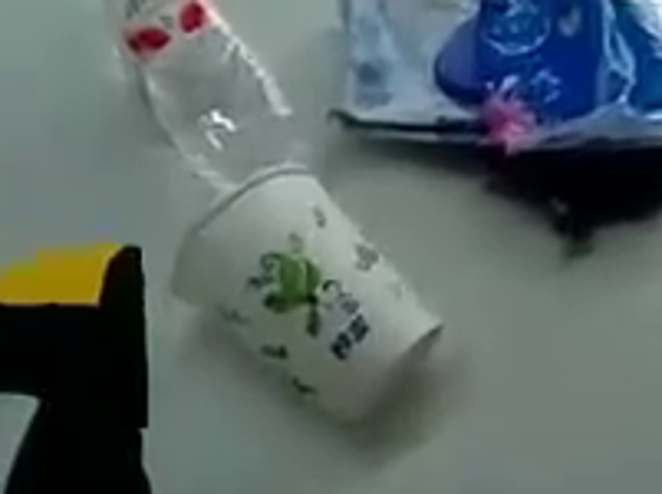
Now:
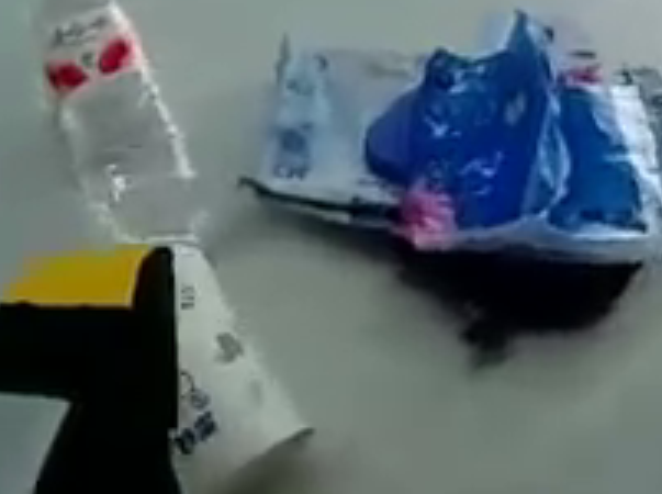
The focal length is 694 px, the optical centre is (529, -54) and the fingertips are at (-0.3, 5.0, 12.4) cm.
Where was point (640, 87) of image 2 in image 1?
out of view
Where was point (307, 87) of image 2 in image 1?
[372, 25]
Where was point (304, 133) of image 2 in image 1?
[377, 67]
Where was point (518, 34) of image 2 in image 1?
out of view
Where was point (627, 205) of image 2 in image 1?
out of view
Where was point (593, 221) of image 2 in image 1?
[659, 108]
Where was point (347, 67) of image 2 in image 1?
[403, 5]
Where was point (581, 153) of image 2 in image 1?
[639, 51]
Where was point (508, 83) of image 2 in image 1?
[560, 1]
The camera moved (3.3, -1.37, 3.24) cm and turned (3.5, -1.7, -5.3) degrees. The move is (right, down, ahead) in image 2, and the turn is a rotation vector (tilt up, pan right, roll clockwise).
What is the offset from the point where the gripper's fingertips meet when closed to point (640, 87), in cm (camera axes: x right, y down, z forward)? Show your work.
Same point in image 1: out of view, so can't triangulate
Depth by eye ≈ 35.5 cm
Right of the camera ≈ 5.8 cm
Down from the camera ≈ 7.4 cm
Offset = (right, down, depth) - fingertips = (5.8, 7.4, 35.5) - (-0.3, 5.0, 12.4) = (6.1, 2.4, 23.1) cm
Between the fingers? no
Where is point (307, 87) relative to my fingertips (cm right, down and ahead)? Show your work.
Same point in image 1: (372, 25)
Lens distortion: too large to triangulate
Depth by eye ≈ 32.6 cm
Right of the camera ≈ -11.0 cm
Down from the camera ≈ 7.0 cm
Offset = (right, down, depth) - fingertips = (-11.0, 7.0, 32.6) - (-0.3, 5.0, 12.4) = (-10.7, 2.0, 20.2) cm
Between the fingers? no
